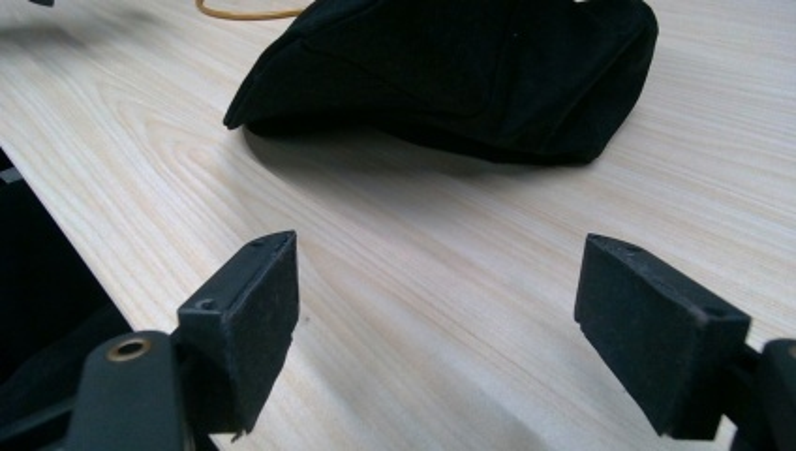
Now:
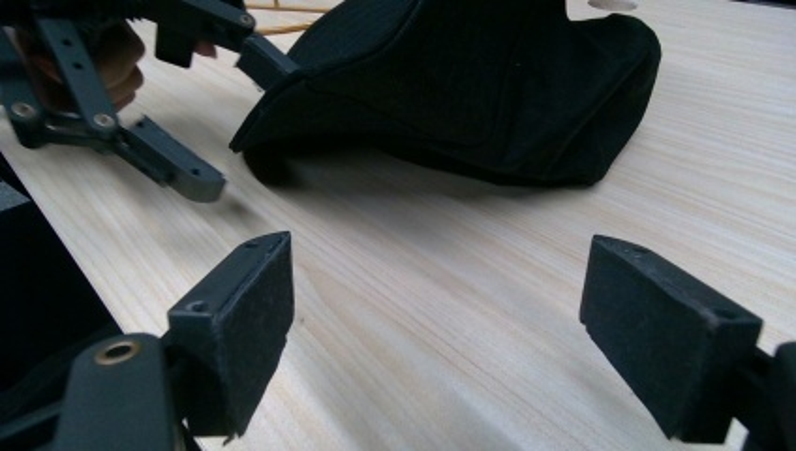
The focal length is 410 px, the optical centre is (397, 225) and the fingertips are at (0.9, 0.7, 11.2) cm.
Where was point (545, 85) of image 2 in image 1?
[542, 57]
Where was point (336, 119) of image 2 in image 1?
[331, 90]
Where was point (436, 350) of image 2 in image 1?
[432, 320]
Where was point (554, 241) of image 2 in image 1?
[552, 216]
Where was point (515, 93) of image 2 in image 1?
[511, 67]
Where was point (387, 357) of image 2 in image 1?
[384, 328]
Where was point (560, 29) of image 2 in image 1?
[559, 4]
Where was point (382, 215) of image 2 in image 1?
[377, 190]
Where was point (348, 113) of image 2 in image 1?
[343, 83]
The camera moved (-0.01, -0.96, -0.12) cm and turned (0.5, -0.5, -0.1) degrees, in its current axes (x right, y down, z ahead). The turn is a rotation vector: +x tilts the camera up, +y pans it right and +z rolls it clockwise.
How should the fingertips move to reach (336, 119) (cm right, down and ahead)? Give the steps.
Match in image 1: (331, 90)
Lens distortion: small
With the camera's turn undone = (331, 90) rotated by (-0.5, 0.5, 0.1) degrees = (335, 94)
Shift in y = 94 - 119 = -25 px
Pixels from centre = 94 - 225 = -131 px
Depth = (focal length × move down - pixels from centre × move ahead) / shift = (410 × (-0.96) - (-131) × (-0.12)) / (-25) = (-393.6 - 15.72) / (-25) = -409.32 / (-25) = 16.4 cm
Right of the camera = (x - centre x) × depth / focal length = (336 - 397) × 16.4 / 410 = -2.4 cm
Down from the camera = (y - centre y) × depth / focal length = (119 - 225) × 16.4 / 410 = -4.2 cm
Offset = (right, down, depth) - fingertips = (-2.4, -4.2, 16.4) - (0.9, 0.7, 11.2) = (-3.3, -4.9, 5.2) cm
Between the fingers? no
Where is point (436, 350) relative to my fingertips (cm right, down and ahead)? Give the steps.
Match in image 1: (432, 320)
Lens distortion: small
With the camera's turn undone = (432, 320) rotated by (-0.5, 0.5, 0.1) degrees = (436, 324)
Shift in y = 324 - 350 = -26 px
Pixels from centre = 324 - 225 = 99 px
Depth = (focal length × move down - pixels from centre × move ahead) / shift = (410 × (-0.96) - 99 × (-0.12)) / (-26) = (-393.6 - (-11.88)) / (-26) = -381.72 / (-26) = 14.7 cm
Right of the camera = (x - centre x) × depth / focal length = (436 - 397) × 14.7 / 410 = 1.4 cm
Down from the camera = (y - centre y) × depth / focal length = (350 - 225) × 14.7 / 410 = 4.5 cm
Offset = (right, down, depth) - fingertips = (1.4, 4.5, 14.7) - (0.9, 0.7, 11.2) = (0.5, 3.8, 3.5) cm
Between the fingers? no
